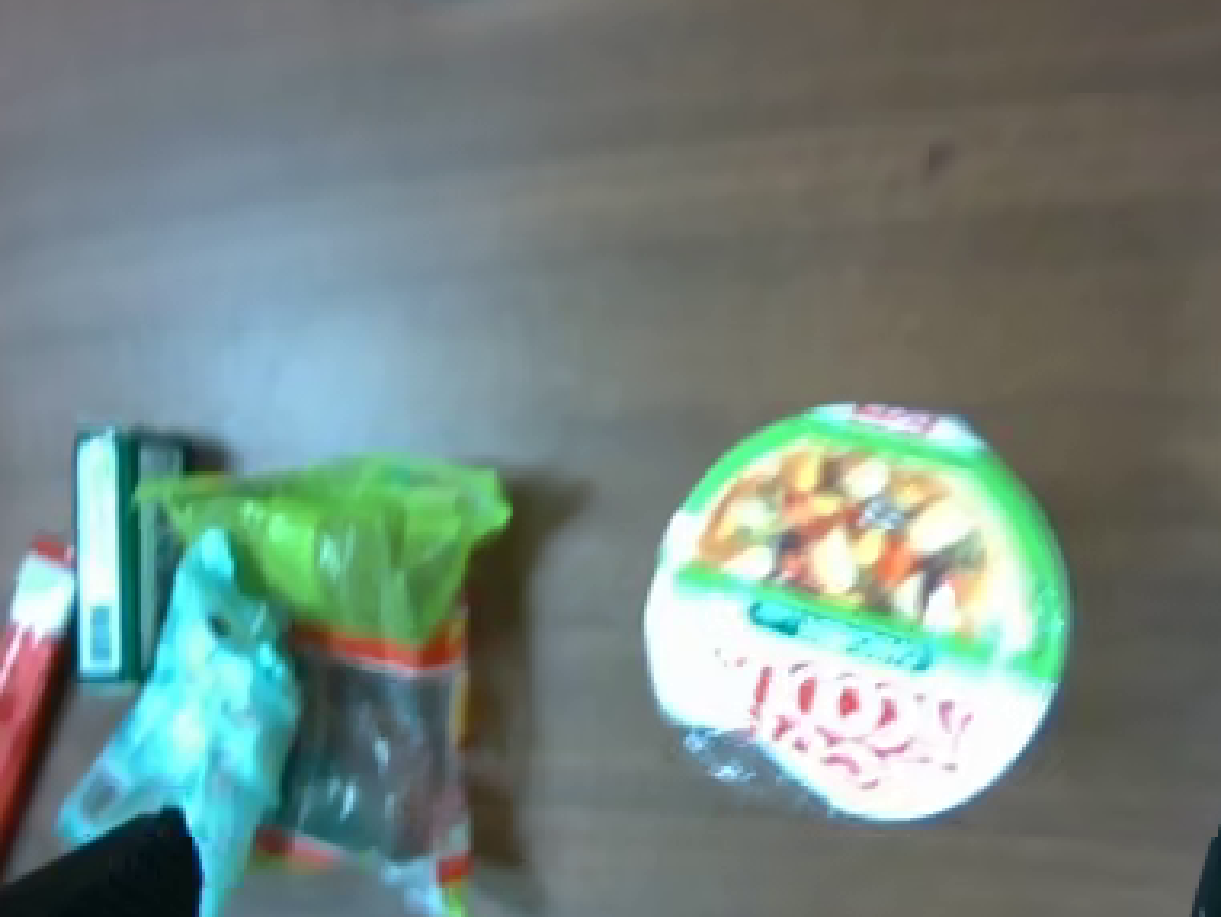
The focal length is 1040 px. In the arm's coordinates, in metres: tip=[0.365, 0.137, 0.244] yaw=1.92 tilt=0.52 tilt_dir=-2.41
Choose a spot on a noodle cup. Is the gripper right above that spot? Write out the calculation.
Noodle cup: pixel (860, 604)
Going straight down, the gripper lands at: (829, 671)
Offset right in the image ≈ 0.007 m
Offset up in the image ≈ 0.016 m
Image right, in the arm's axes = (cos(yaw), sin(yaw)) = (cos(1.92), sin(1.92)) = (-0.342, 0.940)
Image up, in the arm's axes = (-sin(yaw), cos(yaw)) = (-0.940, -0.342)
Move = offset right × image right + offset up × image up = 0.007 × (-0.342, 0.940) + 0.016 × (-0.940, -0.342) = (-0.017, 0.001) m
Goal = tip + move = (0.365, 0.137) + (-0.017, 0.001) = (0.348, 0.138) m
Distance to move = √((-0.017)² + 0.001²) = 0.017 m
Lined up (within 0.02 m)? 0.017 < 0.02, so yes
